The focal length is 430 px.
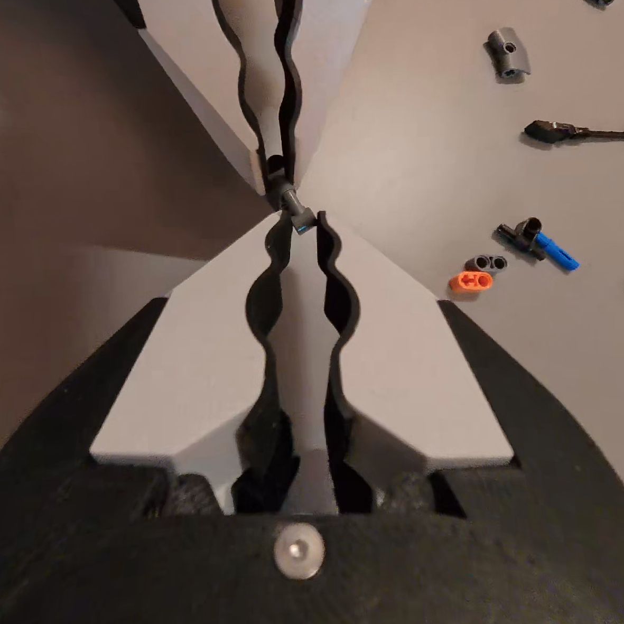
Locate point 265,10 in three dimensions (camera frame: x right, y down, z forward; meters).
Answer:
(-0.023, -0.147, 0.187)

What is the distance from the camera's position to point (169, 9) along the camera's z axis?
9.7cm

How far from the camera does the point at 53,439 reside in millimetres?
68

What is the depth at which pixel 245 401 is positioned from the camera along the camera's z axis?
7.4 centimetres

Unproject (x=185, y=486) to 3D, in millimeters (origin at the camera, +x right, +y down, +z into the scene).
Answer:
(-18, 23, 62)

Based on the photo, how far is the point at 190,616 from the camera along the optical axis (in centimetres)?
4.9

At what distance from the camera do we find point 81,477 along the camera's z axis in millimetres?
64

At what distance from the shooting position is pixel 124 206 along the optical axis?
0.541 feet

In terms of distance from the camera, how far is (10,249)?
0.156 meters

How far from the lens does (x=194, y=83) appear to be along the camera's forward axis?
11.1 centimetres

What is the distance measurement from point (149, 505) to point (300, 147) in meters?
0.110

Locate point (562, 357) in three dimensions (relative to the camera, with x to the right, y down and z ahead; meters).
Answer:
(0.107, 0.017, 0.190)

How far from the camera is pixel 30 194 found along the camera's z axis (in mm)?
159
